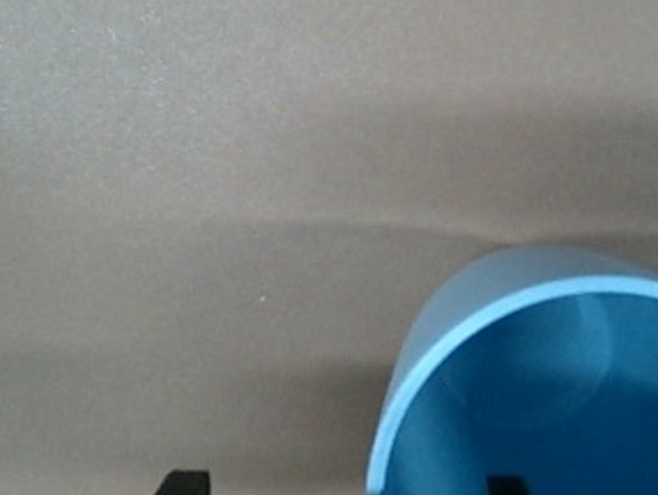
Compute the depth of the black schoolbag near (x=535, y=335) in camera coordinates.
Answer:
I can't find the black schoolbag in this picture.
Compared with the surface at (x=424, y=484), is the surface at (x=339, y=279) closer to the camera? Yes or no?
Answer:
no
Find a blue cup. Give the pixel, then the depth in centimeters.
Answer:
(x=636, y=417), 23 cm
